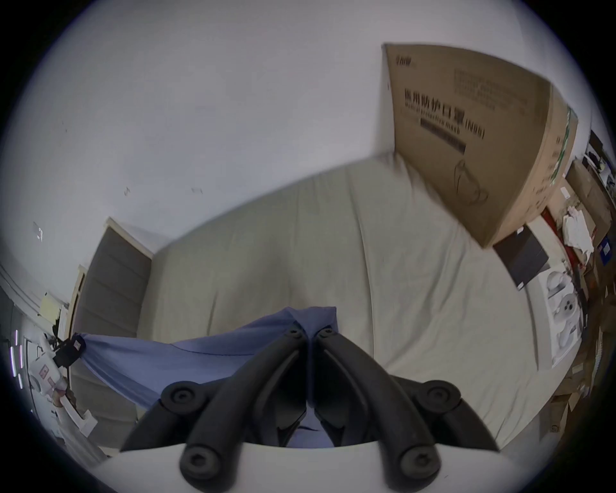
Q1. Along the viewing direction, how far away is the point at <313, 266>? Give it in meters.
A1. About 0.520 meters

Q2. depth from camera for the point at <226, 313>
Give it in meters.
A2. About 0.512 meters

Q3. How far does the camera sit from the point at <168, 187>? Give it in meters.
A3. About 0.644 meters

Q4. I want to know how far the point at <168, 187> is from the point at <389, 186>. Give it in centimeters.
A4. About 93.6 centimeters

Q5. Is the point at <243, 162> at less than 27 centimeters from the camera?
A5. Nope

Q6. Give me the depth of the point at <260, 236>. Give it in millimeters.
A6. About 650 millimeters

